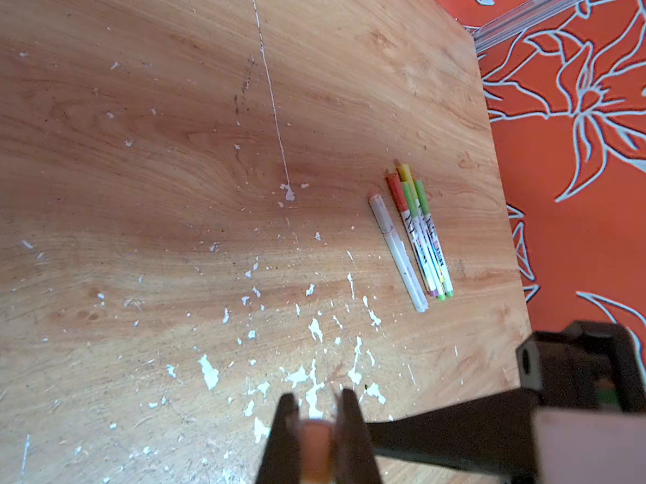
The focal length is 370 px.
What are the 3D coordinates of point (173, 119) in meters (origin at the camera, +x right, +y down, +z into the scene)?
(-0.102, -0.079, 0.240)

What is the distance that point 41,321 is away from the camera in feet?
0.59

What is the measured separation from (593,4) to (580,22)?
0.03 m

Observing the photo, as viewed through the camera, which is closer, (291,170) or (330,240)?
(291,170)

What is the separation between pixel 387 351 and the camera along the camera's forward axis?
1.231 feet

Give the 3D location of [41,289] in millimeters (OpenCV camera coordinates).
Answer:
(-139, 21, 180)

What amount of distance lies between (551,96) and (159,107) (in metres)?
0.76

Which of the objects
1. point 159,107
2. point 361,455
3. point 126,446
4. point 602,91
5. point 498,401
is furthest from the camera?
point 602,91

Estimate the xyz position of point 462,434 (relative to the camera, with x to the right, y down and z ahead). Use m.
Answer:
(0.042, 0.054, 0.120)

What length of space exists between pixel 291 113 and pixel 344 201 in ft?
0.31

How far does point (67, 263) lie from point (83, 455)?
8.8cm

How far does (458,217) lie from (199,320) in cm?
41.6

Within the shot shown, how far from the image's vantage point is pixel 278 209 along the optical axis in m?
0.30

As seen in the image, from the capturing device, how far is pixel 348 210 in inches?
14.22

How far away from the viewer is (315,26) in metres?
0.36

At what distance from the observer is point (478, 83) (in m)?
0.70

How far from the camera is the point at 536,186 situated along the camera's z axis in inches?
29.28

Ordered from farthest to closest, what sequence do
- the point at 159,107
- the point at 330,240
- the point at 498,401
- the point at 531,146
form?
the point at 531,146, the point at 330,240, the point at 159,107, the point at 498,401

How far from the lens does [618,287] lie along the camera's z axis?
667mm

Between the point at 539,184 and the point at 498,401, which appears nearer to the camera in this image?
the point at 498,401

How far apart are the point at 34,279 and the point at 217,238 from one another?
0.342 feet

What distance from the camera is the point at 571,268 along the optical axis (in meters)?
0.71
